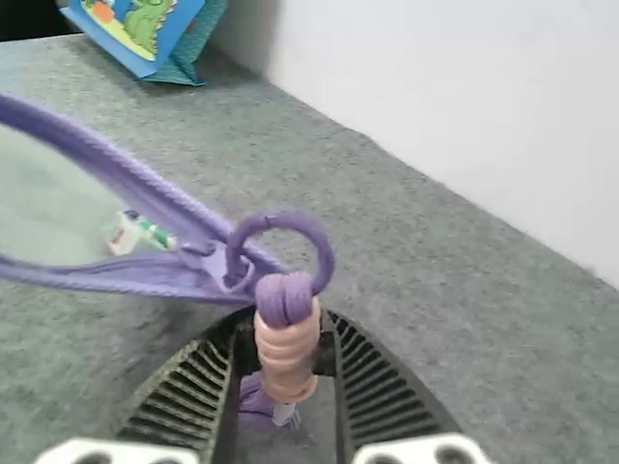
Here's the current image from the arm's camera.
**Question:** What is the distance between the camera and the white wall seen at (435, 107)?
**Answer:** 46.1 cm

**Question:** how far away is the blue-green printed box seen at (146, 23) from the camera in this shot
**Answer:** 49.6 cm

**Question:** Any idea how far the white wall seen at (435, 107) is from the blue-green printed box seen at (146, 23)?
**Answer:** 33.7 cm

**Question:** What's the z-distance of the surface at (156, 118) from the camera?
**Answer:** 46.1 cm

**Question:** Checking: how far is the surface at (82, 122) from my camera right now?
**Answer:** 42.9 cm

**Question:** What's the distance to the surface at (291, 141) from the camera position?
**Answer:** 48.4 cm

